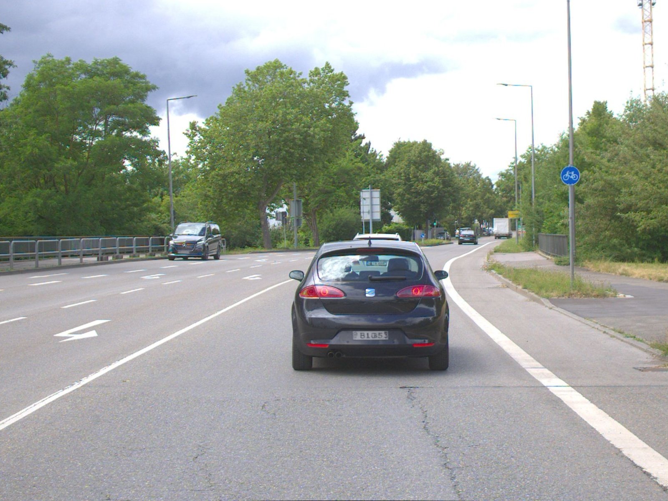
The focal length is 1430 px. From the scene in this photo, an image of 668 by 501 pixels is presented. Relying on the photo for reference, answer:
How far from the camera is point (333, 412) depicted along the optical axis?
12.3 m

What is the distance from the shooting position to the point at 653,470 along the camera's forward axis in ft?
30.3

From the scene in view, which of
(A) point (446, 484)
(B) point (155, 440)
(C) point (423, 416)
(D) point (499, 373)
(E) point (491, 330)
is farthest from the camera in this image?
(E) point (491, 330)

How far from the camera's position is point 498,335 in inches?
845

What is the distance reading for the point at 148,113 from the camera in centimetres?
7927

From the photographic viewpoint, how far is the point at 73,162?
76618mm

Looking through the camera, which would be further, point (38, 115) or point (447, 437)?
point (38, 115)

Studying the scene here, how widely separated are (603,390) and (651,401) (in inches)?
37.5

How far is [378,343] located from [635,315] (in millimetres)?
12107

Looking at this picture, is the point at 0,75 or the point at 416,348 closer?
the point at 416,348

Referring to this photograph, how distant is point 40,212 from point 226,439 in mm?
68267

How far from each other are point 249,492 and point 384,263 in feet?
29.0

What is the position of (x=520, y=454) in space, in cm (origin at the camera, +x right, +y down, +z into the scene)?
(131, 142, 1005)

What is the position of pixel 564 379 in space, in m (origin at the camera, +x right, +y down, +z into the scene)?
(2.46, 1.37, 15.23)

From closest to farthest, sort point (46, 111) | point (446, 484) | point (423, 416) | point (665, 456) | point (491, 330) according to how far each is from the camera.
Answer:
point (446, 484) → point (665, 456) → point (423, 416) → point (491, 330) → point (46, 111)

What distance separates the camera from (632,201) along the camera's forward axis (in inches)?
1814

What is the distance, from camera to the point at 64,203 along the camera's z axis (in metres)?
76.1

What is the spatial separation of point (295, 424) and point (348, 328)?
10.3 feet

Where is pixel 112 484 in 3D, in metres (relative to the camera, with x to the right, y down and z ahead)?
(-1.36, 1.43, 8.82)

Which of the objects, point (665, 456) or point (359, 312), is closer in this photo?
point (665, 456)

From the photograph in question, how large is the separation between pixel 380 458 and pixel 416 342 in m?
4.88

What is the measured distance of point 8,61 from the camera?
162 feet

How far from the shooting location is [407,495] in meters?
8.52
